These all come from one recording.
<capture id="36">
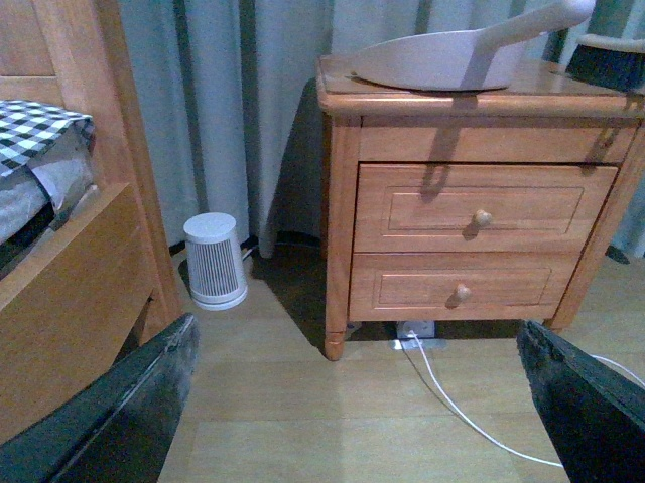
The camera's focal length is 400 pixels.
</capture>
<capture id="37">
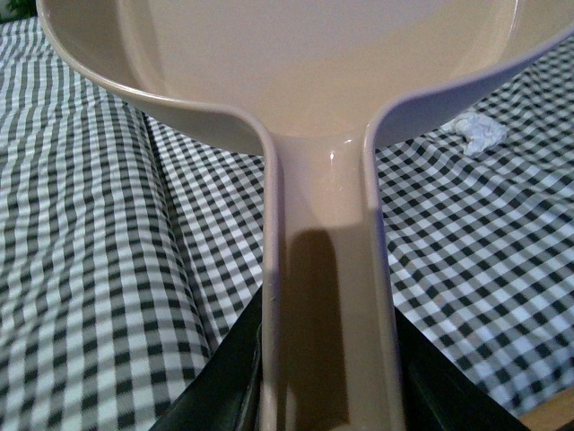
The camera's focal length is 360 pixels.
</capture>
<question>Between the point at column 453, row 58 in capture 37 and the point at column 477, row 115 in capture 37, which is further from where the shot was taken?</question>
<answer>point at column 477, row 115 in capture 37</answer>
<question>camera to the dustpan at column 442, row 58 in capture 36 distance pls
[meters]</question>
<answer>0.479</answer>
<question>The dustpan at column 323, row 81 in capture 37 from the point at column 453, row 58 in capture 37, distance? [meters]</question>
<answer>0.061</answer>
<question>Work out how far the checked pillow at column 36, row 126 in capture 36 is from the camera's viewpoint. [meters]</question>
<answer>0.406</answer>
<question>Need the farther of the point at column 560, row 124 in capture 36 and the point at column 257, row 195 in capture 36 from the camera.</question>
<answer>point at column 257, row 195 in capture 36</answer>
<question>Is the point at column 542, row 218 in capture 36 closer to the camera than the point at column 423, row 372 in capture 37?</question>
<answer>No.</answer>
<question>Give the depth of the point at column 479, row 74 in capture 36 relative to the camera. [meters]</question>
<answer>0.485</answer>
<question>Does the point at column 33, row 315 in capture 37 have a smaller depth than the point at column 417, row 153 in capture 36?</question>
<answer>Yes.</answer>
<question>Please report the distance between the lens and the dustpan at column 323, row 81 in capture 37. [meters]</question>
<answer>0.167</answer>
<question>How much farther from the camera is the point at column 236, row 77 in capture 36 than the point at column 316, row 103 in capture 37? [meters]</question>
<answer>0.643</answer>
